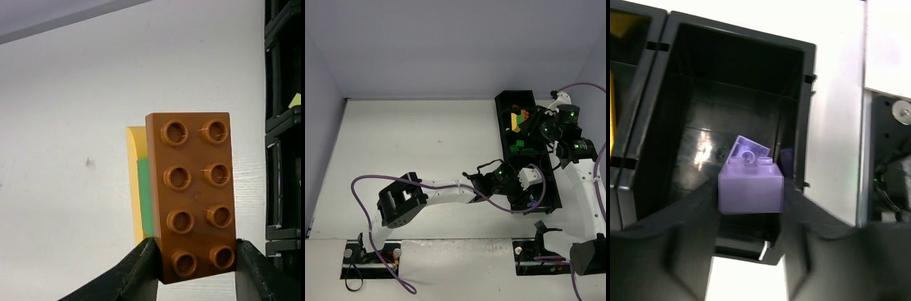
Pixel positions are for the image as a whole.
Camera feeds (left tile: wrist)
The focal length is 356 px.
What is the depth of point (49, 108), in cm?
59.5
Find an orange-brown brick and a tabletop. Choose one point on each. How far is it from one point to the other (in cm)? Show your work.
Orange-brown brick: pixel (191, 193), depth ≈ 13.1 cm
Tabletop: pixel (29, 163), depth ≈ 59.0 cm
Gap in the image plane ≈ 28.4 cm
Depth gap = 59.0 − 13.1 = 45.9 cm
Straight-line distance = √(gap in the image plane² + depth gap²) = √(28.4² + 45.9²) = 54.0 cm
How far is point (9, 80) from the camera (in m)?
0.65
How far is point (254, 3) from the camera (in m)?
0.47
